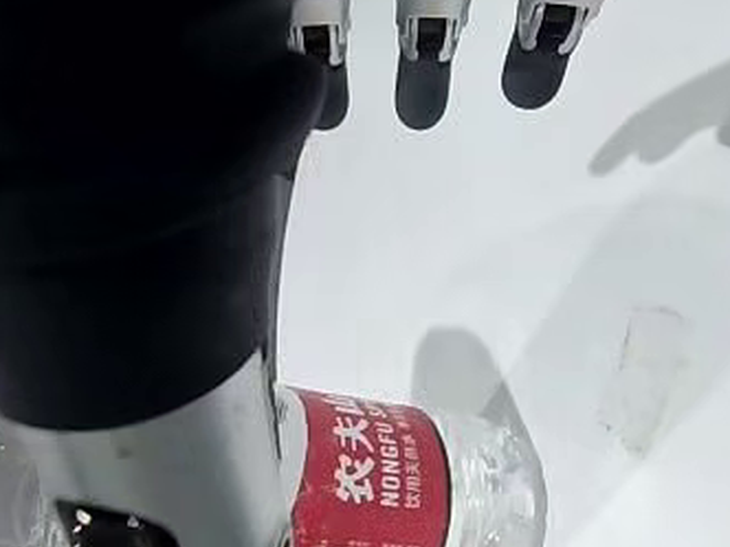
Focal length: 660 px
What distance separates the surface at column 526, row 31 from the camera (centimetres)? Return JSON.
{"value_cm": 13.6}
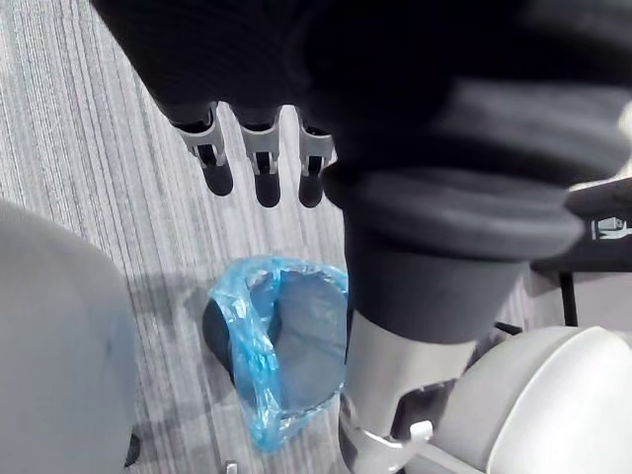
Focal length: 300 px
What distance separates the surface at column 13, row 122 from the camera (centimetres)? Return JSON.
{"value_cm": 44.5}
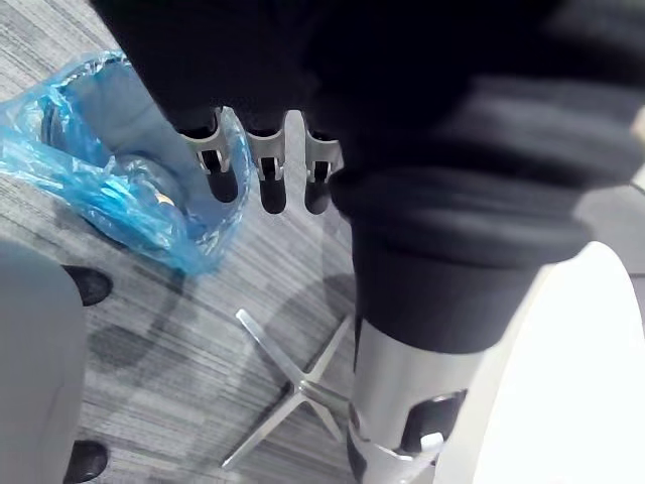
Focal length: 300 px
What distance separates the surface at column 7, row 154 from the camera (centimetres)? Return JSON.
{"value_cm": 25.3}
